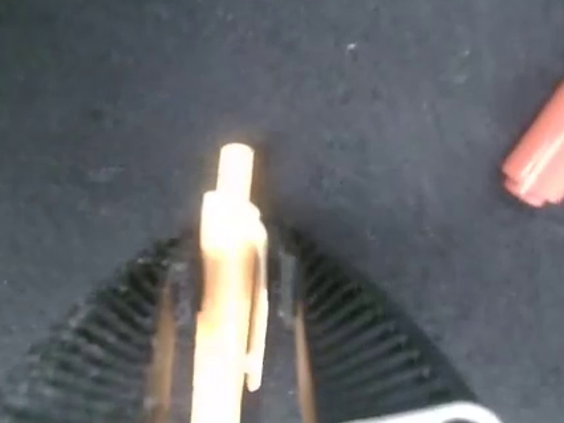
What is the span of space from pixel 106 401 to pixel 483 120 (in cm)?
8.1

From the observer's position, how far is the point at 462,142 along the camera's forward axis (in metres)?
0.116

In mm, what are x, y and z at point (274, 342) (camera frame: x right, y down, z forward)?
(-2, 30, 143)

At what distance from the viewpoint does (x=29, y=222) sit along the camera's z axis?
0.405 ft

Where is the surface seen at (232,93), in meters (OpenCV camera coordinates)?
(-0.009, -0.022, 0.110)

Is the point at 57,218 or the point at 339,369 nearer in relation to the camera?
the point at 339,369

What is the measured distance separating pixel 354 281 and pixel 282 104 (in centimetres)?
3.6

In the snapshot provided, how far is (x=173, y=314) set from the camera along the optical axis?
0.112 metres

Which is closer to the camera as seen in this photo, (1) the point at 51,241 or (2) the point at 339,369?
(2) the point at 339,369

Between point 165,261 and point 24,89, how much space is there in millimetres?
41

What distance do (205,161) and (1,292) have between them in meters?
0.055

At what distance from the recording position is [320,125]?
113mm

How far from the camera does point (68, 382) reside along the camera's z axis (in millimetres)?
89

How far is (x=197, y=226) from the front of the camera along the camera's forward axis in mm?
124

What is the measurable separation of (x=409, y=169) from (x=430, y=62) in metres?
0.021

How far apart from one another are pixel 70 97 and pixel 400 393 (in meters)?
0.076

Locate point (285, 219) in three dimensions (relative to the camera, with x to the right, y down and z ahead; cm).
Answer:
(0.1, 0.2, 12.4)

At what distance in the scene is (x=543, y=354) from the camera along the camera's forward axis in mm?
141

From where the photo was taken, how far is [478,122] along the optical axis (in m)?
0.114

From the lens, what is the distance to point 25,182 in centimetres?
11.9

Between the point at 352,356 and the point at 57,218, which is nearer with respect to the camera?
the point at 352,356
